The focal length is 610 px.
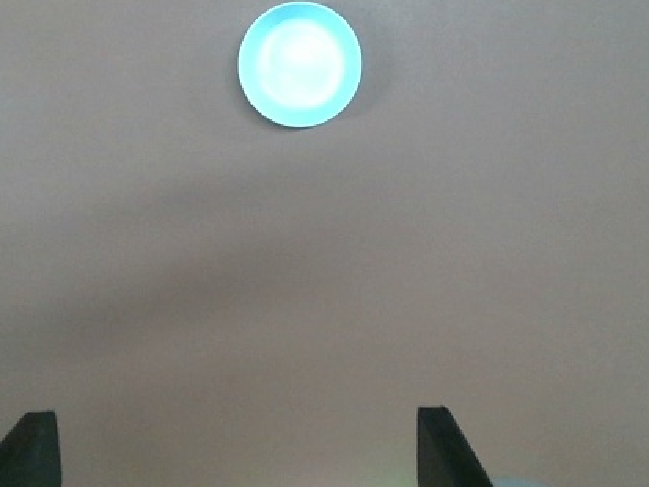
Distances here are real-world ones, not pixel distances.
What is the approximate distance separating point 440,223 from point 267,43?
0.265 m

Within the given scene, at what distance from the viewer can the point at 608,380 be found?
2.392 ft

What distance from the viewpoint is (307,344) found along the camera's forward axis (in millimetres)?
705

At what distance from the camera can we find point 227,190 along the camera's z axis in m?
0.651

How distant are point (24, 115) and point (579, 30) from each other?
583 millimetres

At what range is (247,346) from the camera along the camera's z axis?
0.704 metres

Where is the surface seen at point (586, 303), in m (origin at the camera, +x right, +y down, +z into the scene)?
(0.289, 0.066, 0.701)

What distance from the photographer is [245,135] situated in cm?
63.5

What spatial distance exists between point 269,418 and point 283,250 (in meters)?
0.208

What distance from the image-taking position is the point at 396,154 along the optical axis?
0.646 meters

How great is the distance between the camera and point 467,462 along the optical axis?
4.93 inches

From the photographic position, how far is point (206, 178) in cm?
64.6

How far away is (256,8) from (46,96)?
0.794 feet

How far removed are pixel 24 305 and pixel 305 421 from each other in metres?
0.354

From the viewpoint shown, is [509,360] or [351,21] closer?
[351,21]

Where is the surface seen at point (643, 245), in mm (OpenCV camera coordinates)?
(344, 1, 683)

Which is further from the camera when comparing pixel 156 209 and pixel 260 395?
pixel 260 395

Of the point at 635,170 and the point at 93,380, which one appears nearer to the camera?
the point at 635,170

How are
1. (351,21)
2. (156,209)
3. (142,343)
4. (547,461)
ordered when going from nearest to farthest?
(351,21)
(156,209)
(142,343)
(547,461)

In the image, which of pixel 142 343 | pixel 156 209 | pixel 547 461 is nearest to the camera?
pixel 156 209

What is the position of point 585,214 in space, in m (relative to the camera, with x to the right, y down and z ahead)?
(0.278, -0.032, 0.671)

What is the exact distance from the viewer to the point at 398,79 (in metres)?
0.623

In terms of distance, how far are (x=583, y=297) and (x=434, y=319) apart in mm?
165
